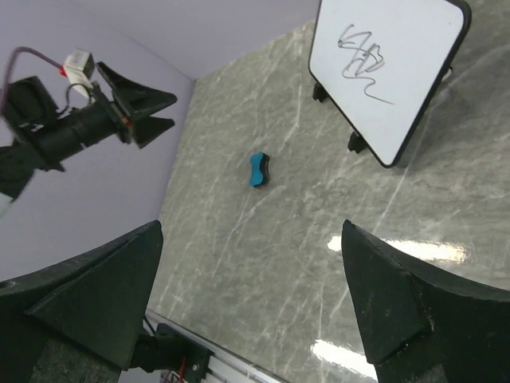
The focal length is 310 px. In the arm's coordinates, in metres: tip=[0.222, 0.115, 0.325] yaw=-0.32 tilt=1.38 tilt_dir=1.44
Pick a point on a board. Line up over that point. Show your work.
Board: pixel (381, 53)
Spot straight below the gripper: (454, 288)
Offset right in the picture ≈ 0.006 m (measured parallel to the ground, though from here the point appears left of the landing spot)
Offset up in the picture ≈ 0.283 m
Picture right, in the arm's axes = (cos(yaw), sin(yaw)) = (cos(-0.32), sin(-0.32)) = (0.949, -0.315)
Picture up, in the arm's axes = (-sin(yaw), cos(yaw)) = (0.315, 0.949)
Move = offset right × picture right + offset up × picture up = 0.006 × (0.949, -0.315) + 0.283 × (0.315, 0.949) = (0.095, 0.267) m
Goal = tip + move = (0.222, 0.115) + (0.095, 0.267) = (0.317, 0.382) m
Length of the move = √(0.095² + 0.267²) = 0.283 m
Lined up before the move (within 0.02 m)? 0.283 ≥ 0.02, so no
